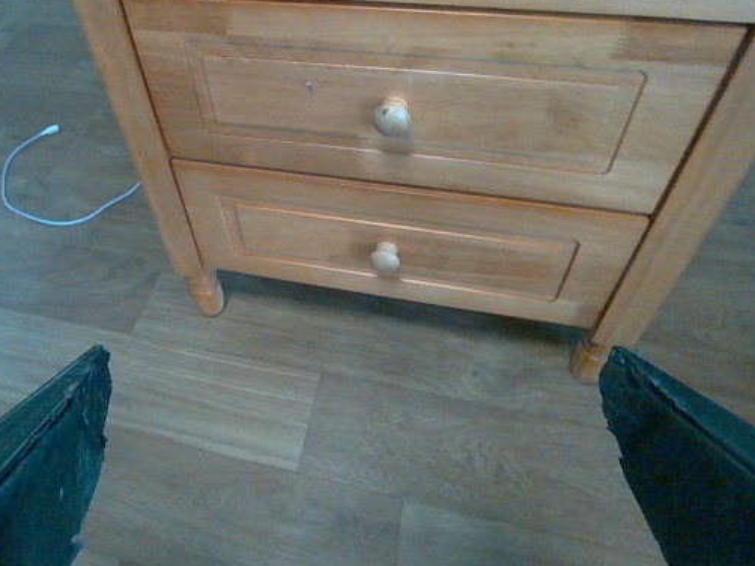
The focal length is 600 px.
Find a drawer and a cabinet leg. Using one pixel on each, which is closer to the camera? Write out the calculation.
Drawer: at (465, 250), depth ≈ 49.9 cm
Cabinet leg: at (205, 286), depth ≈ 66.1 cm
Compare the depths: 49.9 < 66.1
Closer: drawer
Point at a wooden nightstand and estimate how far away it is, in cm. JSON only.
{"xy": [471, 85], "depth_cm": 38.2}
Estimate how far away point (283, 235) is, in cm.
54.8
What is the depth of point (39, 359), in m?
0.697
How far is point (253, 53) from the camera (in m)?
0.408
